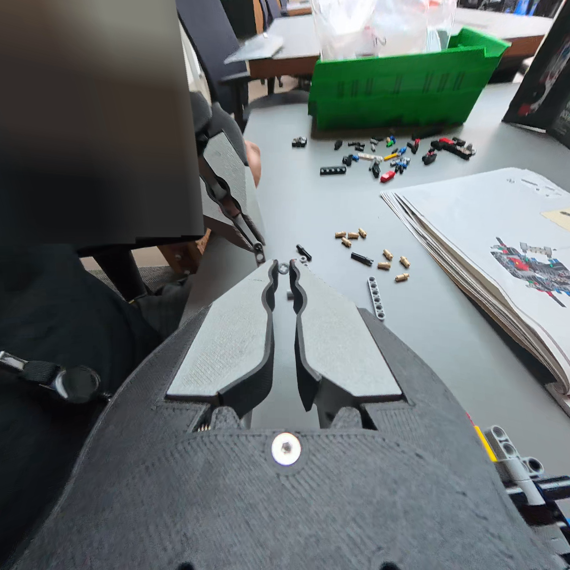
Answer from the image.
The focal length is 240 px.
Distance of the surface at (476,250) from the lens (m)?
0.235 meters

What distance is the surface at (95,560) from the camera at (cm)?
3.7 centimeters

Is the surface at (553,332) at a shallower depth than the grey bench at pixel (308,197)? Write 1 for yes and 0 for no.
1

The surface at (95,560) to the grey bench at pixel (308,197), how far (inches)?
13.5 inches

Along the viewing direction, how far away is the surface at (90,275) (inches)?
10.3 inches

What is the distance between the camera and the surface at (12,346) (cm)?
16.9 centimeters

